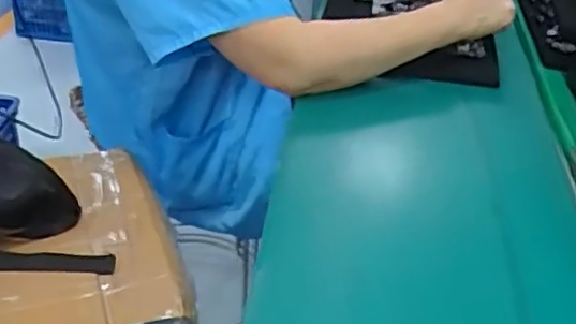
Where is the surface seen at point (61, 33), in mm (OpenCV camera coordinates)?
(-832, -469, 2539)

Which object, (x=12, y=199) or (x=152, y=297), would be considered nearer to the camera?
(x=152, y=297)

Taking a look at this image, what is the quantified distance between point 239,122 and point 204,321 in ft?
1.983

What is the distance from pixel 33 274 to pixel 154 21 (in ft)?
1.089

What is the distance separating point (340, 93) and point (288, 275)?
27.8 cm

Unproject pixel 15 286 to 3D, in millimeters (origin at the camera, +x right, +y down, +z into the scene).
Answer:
(-301, 138, 749)

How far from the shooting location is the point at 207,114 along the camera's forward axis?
0.994 metres

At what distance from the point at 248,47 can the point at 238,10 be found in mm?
58

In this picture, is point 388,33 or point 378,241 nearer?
point 378,241

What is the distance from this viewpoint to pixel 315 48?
2.718ft

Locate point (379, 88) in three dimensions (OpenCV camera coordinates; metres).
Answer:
(0.113, -0.091, 0.875)

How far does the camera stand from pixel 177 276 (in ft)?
2.539

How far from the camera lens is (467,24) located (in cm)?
86.8

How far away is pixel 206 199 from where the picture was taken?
1089 mm

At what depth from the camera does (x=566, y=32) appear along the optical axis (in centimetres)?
91.3

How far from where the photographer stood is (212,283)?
5.095 feet

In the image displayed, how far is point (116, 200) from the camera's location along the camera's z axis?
2.992 feet

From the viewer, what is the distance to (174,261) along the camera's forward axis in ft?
2.623

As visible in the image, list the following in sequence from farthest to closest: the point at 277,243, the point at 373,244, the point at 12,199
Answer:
the point at 12,199, the point at 373,244, the point at 277,243

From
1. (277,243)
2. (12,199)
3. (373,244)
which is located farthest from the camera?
(12,199)

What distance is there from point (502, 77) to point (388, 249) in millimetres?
294

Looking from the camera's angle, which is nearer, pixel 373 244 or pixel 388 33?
pixel 373 244

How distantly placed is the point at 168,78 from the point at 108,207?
0.193 meters
